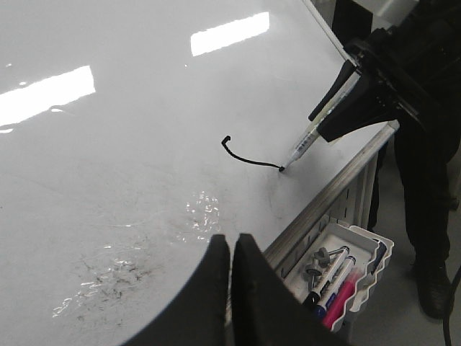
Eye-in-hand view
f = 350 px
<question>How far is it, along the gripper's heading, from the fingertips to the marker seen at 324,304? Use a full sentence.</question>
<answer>The fingertips would come level with the marker seen at 324,304 after a forward move of 28.3 cm.</answer>
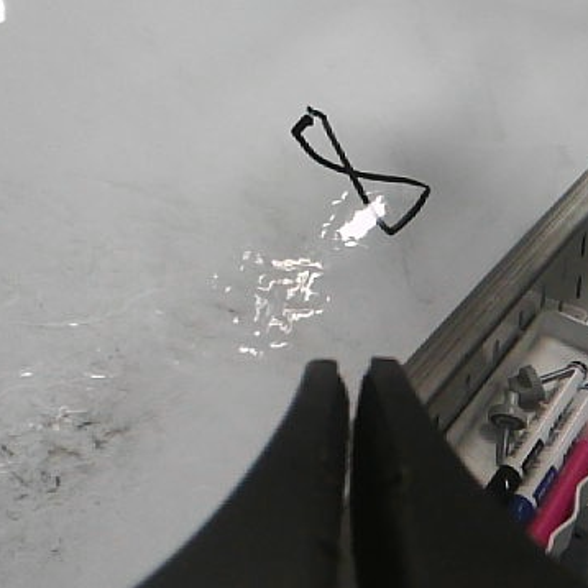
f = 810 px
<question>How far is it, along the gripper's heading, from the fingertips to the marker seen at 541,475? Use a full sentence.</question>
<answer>The fingertips would come level with the marker seen at 541,475 after a forward move of 30.9 cm.</answer>
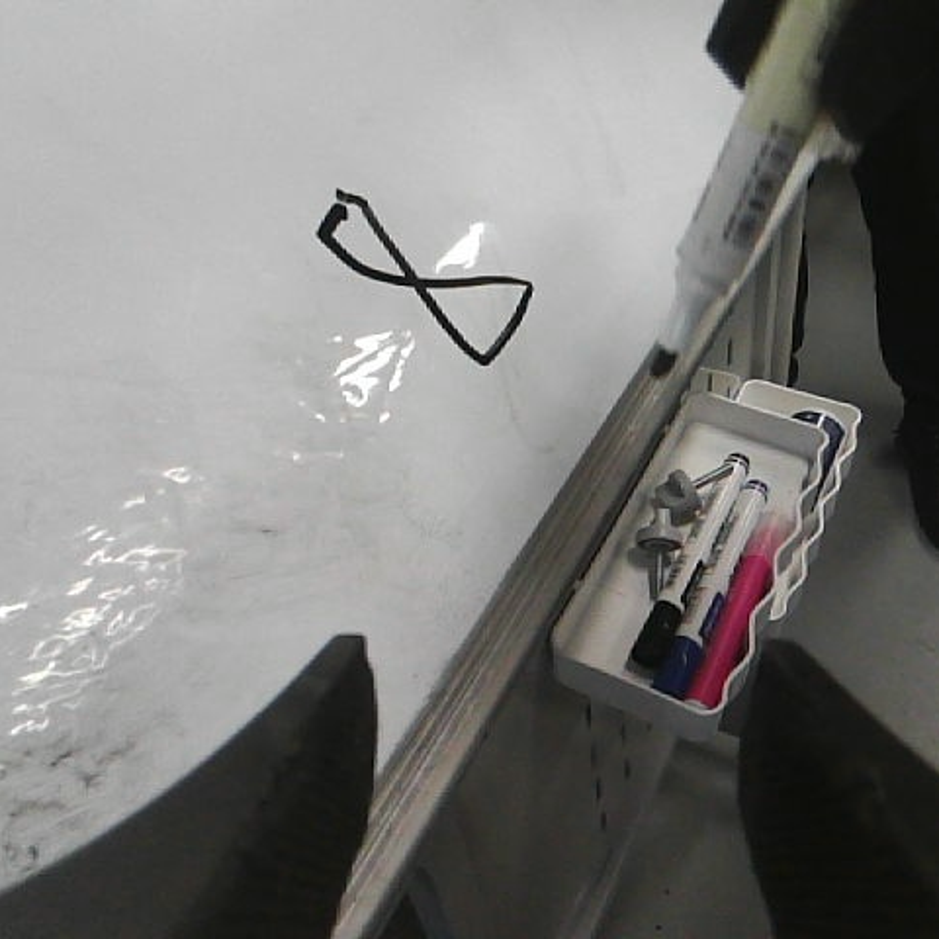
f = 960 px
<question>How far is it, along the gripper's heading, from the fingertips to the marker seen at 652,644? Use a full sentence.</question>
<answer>The fingertips would come level with the marker seen at 652,644 after a forward move of 30.2 cm.</answer>
